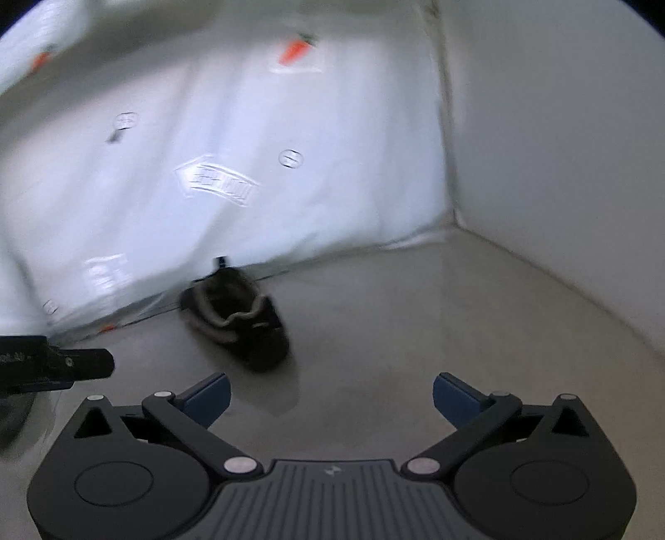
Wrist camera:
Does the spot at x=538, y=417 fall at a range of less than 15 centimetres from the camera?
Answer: yes
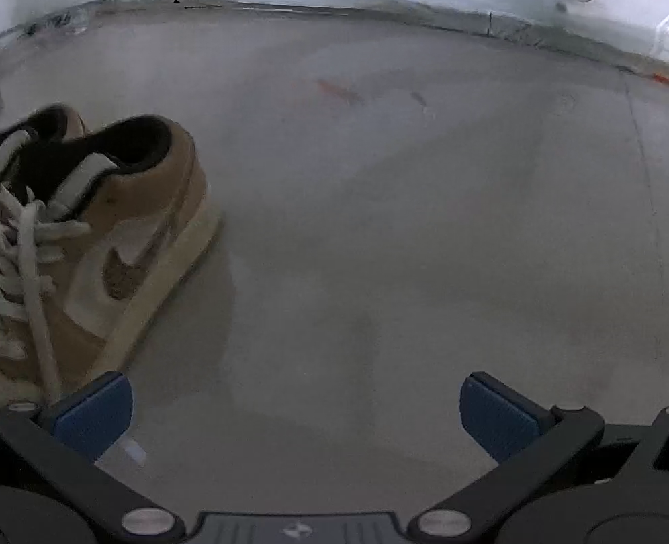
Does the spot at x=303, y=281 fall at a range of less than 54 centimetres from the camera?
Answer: yes
